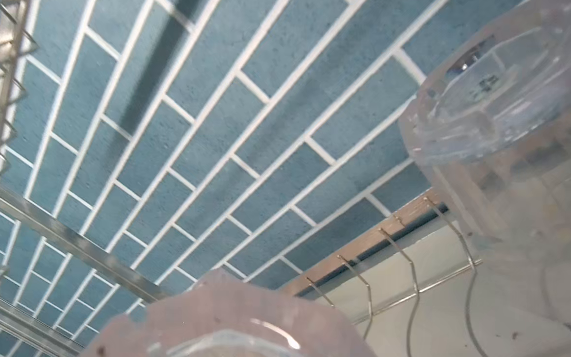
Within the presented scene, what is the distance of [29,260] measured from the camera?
1.518 feet

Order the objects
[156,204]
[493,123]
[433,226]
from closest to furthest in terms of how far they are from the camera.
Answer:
[493,123] → [433,226] → [156,204]

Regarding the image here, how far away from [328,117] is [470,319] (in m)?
0.178

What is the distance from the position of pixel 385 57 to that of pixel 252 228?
0.206m

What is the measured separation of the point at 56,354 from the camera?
55.4cm

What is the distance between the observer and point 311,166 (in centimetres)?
33.2

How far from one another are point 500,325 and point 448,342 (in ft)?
0.106

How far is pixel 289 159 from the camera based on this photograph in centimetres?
33.0

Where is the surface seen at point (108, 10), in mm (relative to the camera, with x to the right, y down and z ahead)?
(-148, -129, 273)

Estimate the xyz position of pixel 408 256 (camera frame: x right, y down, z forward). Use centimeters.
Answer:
(10.8, 6.7, 31.1)

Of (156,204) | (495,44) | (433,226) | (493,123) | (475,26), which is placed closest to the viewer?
(493,123)

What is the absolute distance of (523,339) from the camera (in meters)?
0.202

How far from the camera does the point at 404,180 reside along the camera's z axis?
1.087 feet

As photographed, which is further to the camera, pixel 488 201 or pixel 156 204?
pixel 156 204

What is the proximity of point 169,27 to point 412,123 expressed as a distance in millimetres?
219

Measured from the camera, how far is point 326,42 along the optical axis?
10.87 inches

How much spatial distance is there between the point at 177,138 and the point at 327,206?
6.61 inches

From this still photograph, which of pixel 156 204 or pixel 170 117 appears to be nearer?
pixel 170 117

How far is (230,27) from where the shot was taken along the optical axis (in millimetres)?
274

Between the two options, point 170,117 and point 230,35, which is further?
point 170,117

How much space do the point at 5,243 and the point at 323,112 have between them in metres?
0.511

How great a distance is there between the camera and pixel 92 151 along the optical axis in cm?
34.5

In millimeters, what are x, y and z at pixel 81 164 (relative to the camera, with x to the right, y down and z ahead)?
(-237, -16, 356)
